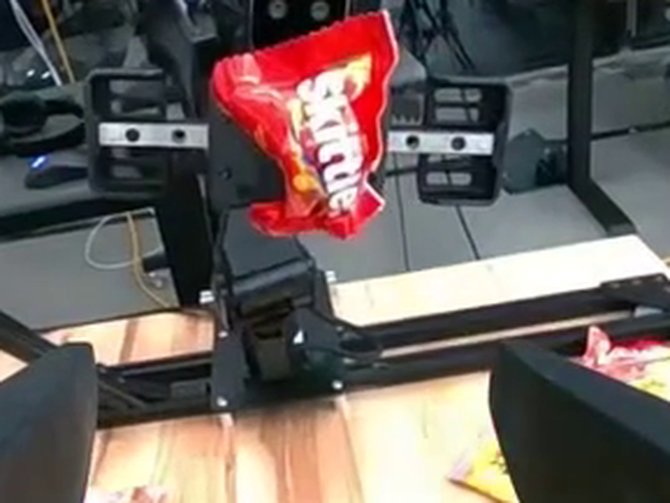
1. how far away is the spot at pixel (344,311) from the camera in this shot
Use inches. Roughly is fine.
The spot at pixel (344,311) sits about 32 in away.
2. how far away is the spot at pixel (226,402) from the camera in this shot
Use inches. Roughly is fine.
The spot at pixel (226,402) sits about 27 in away.
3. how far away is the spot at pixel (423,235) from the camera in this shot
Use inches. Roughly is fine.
The spot at pixel (423,235) sits about 102 in away.
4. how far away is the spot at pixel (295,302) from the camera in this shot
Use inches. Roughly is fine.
The spot at pixel (295,302) sits about 26 in away.
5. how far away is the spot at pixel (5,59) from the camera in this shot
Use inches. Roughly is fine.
The spot at pixel (5,59) sits about 133 in away.
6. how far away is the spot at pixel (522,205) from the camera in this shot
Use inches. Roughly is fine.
The spot at pixel (522,205) sits about 106 in away.
